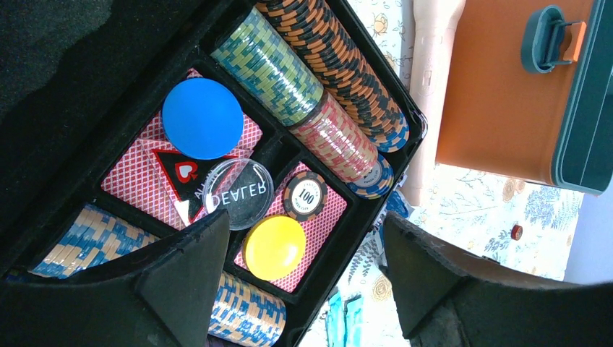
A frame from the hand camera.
1. Suppose a grasp at the current spot misses the blue disc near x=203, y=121. Seen from the camera, which side of the blue disc did the empty grasp land on, left or right?
right
2. Would the claim 'the blue disc sits to the left of the chip near x=305, y=193 from the camera's view' be a mistake?
no
3. Trimming the picture strip by strip from its bottom, does the blue disc survive longer than the chip near x=305, y=193?
yes
